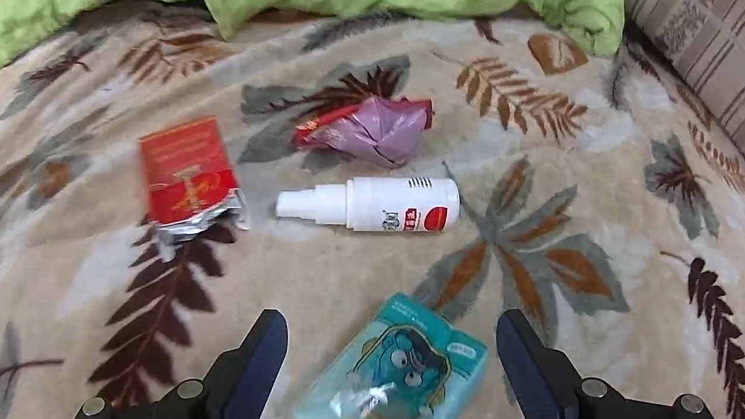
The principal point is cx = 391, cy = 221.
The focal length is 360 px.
Tell me the coordinates of the torn red packet in the camera's frame of reference, where the axes are x right, y down, z forward, in cm.

(-11.4, -2.5, 17.8)

Identify the crumpled purple wrapper and give its position relative to the camera as x, y, z in cm, using the axes x right, y down, z forward.

(-0.9, -5.1, 20.6)

quick one: x, y, z of the white spray bottle from the camera in cm? axes x right, y down, z forward.

(-0.8, -0.8, 18.8)

